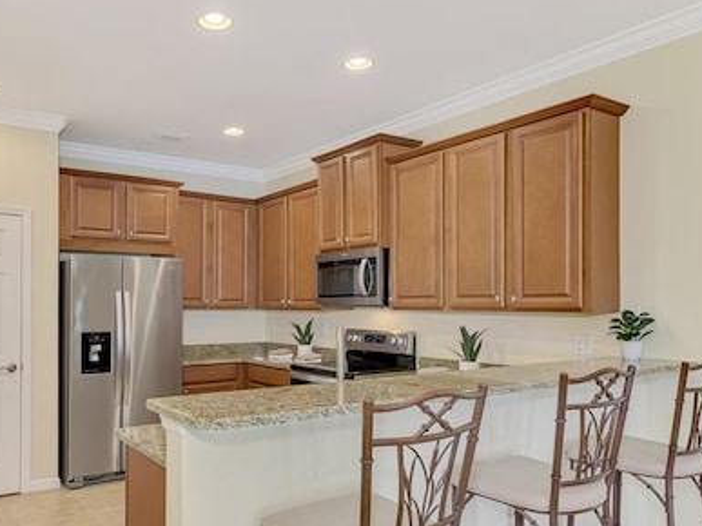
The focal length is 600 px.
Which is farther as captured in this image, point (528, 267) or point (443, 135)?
point (443, 135)

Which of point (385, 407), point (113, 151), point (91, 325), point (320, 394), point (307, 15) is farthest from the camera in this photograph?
point (113, 151)

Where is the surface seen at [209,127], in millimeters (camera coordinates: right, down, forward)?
(-1082, -1019, 4539)

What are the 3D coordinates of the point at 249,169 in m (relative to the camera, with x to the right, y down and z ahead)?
(-1.02, -0.91, 5.93)

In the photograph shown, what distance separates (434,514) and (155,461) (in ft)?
2.96

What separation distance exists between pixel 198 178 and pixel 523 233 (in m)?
3.30

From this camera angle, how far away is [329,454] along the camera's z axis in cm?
195

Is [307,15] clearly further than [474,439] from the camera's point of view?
Yes

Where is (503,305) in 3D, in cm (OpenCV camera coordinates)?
(84, 25, 356)

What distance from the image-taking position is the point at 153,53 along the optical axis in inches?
125

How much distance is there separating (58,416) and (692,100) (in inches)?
169

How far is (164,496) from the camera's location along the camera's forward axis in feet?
5.71

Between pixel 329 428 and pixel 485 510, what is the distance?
34.2 inches

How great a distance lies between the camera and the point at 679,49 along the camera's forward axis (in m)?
3.26

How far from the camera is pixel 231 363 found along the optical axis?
531 centimetres

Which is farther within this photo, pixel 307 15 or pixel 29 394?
pixel 29 394

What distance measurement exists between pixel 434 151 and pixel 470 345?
1265 mm

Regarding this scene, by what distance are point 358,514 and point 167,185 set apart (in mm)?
3843

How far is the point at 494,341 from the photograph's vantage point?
13.3 feet

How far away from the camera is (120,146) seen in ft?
16.1

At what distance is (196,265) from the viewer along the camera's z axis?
5.38 m

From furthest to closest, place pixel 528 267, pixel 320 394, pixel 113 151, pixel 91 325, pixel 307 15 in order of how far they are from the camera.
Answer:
pixel 113 151, pixel 91 325, pixel 528 267, pixel 307 15, pixel 320 394

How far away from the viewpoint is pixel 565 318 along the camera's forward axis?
12.0 ft
